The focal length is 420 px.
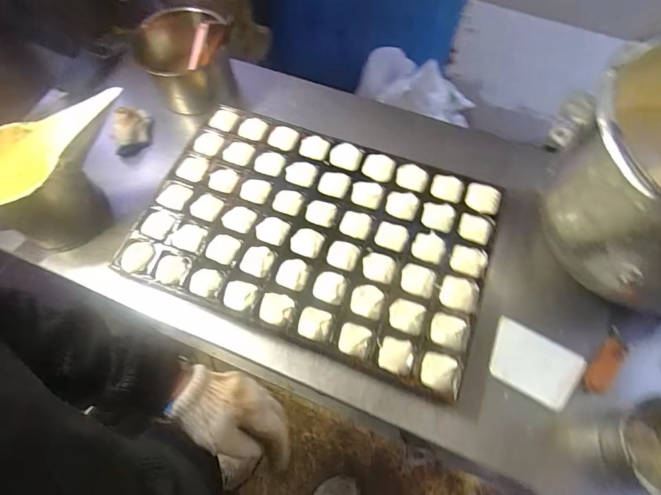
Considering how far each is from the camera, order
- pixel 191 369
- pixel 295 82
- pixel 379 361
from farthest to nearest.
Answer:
1. pixel 295 82
2. pixel 379 361
3. pixel 191 369

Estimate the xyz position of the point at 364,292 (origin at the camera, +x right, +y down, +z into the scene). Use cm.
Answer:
(5.4, 7.2, 66.4)

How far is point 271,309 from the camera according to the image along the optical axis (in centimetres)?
64.9

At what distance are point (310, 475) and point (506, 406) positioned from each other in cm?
83.9

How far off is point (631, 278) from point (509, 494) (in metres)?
0.969

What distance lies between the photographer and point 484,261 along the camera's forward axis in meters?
0.688

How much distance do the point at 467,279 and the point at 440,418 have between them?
21.5 cm

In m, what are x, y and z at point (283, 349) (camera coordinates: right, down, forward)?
(-0.076, 0.161, 0.660)

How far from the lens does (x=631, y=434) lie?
602mm

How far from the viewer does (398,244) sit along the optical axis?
2.313ft

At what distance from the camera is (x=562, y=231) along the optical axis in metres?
0.649

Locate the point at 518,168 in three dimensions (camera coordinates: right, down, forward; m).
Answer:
(0.401, -0.169, 0.898)

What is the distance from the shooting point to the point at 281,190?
74.5 centimetres

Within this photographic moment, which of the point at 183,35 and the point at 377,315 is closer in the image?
the point at 377,315

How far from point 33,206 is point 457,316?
672 millimetres

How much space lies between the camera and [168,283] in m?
0.664

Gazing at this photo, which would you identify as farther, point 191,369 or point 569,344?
point 569,344

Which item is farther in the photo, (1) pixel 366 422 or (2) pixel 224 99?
(1) pixel 366 422

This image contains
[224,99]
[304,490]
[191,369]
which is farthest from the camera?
[304,490]

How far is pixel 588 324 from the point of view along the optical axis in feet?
2.234

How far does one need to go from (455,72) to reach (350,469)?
88.74 inches

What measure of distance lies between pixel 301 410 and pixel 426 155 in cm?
85.3

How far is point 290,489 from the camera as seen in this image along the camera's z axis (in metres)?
1.204
